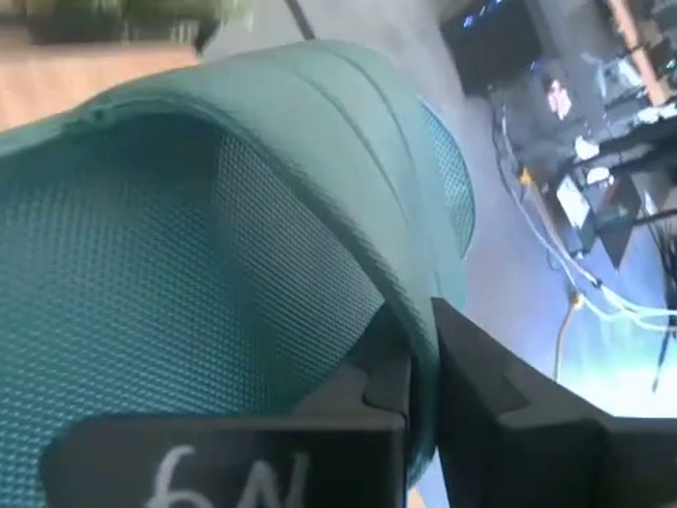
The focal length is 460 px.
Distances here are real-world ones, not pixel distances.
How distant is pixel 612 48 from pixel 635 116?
18.65 inches

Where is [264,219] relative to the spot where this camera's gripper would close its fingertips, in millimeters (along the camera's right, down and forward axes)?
(-37, -28, 19)

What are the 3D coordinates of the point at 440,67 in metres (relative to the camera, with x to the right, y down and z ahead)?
(0.580, -1.058, 2.565)

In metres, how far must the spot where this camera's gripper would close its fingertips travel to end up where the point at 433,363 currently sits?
0.03

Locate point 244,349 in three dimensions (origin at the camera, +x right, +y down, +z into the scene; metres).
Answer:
(-0.025, 0.025, 0.124)

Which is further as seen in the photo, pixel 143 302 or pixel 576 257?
pixel 576 257

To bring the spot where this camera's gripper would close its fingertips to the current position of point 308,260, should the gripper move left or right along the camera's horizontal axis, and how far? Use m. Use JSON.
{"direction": "left", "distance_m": 0.025}

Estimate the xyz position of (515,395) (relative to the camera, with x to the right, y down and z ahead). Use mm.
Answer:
(24, 19, 61)

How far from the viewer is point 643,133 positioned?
3.02 m

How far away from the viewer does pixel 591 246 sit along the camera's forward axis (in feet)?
10.82

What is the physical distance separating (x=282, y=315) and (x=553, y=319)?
119.51 inches

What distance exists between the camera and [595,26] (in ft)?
8.78

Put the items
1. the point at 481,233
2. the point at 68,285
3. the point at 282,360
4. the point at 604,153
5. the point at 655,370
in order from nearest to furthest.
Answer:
the point at 68,285
the point at 282,360
the point at 481,233
the point at 604,153
the point at 655,370

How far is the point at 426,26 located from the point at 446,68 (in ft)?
0.85

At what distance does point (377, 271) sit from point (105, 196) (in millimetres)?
67

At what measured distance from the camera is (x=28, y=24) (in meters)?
0.24

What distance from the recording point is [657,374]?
12.359 ft

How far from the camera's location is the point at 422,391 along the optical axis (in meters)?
0.08

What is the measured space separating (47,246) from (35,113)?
171 millimetres

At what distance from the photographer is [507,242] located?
2640 millimetres

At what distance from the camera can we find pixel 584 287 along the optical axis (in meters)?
3.22

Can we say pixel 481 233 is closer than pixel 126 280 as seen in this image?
No

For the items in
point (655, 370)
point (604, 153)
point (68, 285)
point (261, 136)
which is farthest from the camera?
point (655, 370)

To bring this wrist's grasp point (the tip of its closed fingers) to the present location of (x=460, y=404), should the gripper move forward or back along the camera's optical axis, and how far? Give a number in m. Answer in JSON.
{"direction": "back", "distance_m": 0.047}

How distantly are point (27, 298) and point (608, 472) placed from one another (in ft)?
0.36

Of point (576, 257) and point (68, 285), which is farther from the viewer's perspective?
point (576, 257)

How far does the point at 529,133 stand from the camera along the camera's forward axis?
2.91 metres
